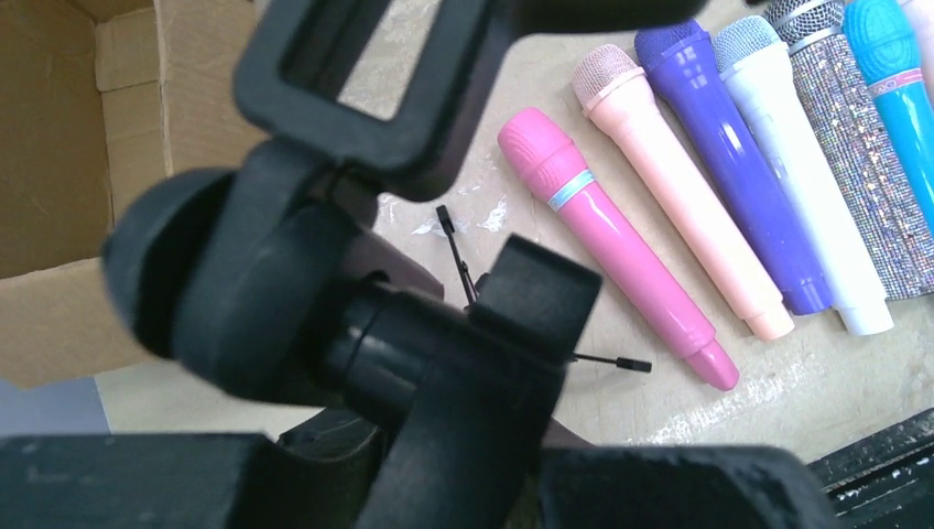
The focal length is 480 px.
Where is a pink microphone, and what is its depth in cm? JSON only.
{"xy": [543, 154], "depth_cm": 32.4}
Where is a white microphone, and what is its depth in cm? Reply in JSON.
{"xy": [753, 61], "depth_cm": 32.3}
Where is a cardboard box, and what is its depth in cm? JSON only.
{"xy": [121, 116], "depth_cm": 37.7}
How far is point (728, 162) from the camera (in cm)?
32.8
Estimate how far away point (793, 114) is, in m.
0.325
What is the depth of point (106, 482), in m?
0.031
